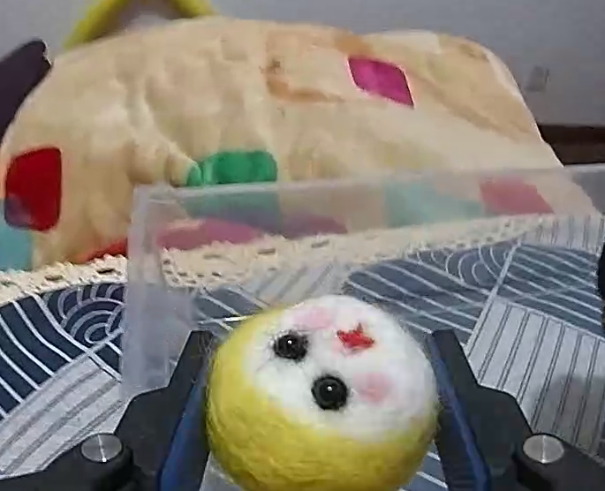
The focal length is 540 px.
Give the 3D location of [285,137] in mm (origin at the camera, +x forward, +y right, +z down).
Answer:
(573, -18, -115)

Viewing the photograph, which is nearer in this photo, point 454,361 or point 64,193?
point 454,361

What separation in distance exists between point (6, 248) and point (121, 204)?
12.9 centimetres

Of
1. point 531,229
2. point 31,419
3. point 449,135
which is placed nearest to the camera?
point 31,419

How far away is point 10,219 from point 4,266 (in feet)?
0.188

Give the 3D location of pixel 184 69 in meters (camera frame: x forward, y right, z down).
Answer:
(0.618, -0.144, -0.209)

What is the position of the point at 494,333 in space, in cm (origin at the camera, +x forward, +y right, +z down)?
(25.5, 9.4, 4.4)

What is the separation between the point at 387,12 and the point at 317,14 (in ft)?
0.681

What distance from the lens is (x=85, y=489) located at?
0.068m

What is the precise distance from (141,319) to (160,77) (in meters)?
0.513

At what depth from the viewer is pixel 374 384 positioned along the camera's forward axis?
92mm

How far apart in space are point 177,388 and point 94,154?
492mm

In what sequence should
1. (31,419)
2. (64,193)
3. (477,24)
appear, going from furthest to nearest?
(477,24) → (64,193) → (31,419)

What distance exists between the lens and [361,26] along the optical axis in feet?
4.824

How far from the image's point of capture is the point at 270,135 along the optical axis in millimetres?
573

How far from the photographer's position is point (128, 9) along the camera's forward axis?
4.177 feet

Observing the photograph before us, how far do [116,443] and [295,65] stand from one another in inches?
25.28

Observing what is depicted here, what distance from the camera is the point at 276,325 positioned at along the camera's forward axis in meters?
0.102

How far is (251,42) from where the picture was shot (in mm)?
681

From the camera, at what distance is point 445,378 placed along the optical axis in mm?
97

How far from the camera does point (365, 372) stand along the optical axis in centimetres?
9.3

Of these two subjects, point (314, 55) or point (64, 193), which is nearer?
point (64, 193)

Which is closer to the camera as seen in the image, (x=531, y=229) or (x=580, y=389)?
(x=580, y=389)
